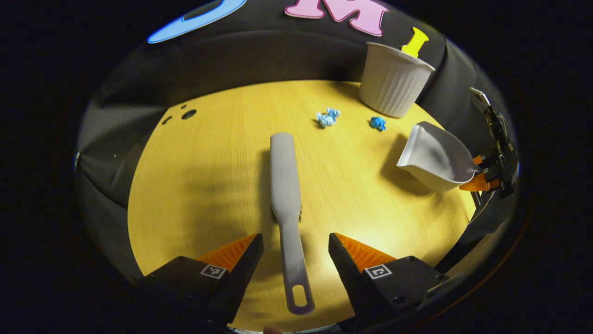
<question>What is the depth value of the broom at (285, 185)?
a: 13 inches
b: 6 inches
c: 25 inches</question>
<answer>b</answer>
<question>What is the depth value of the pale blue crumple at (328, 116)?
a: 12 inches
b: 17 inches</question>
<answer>a</answer>
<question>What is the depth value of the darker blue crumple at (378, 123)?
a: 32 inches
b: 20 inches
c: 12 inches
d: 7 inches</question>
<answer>c</answer>
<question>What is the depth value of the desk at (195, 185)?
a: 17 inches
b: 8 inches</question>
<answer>b</answer>
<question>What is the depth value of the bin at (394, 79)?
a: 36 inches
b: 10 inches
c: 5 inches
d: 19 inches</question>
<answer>b</answer>
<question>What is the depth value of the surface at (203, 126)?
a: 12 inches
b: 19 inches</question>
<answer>a</answer>
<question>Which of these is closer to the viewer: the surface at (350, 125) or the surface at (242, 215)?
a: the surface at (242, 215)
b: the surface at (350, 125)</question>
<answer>a</answer>
